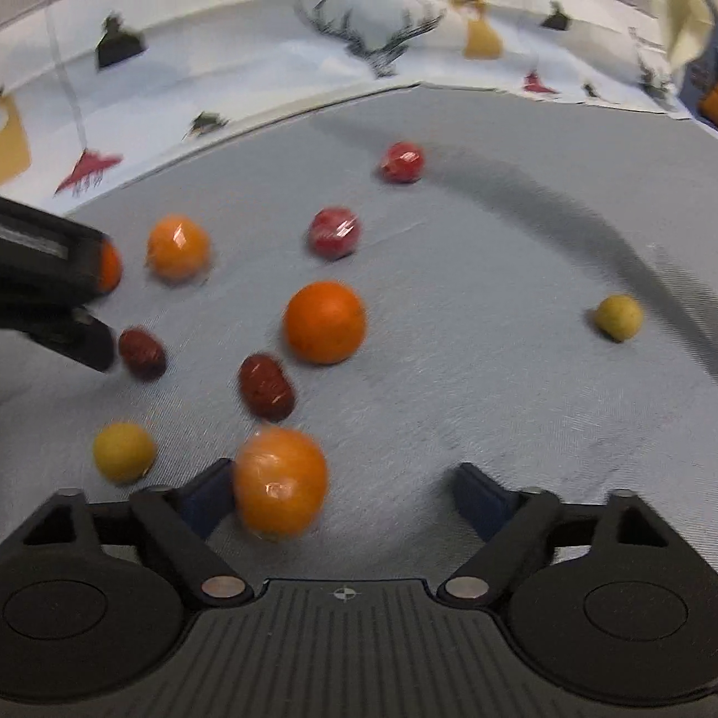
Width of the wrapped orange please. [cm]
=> around 3.1 cm
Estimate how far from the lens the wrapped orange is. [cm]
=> around 12.4 cm
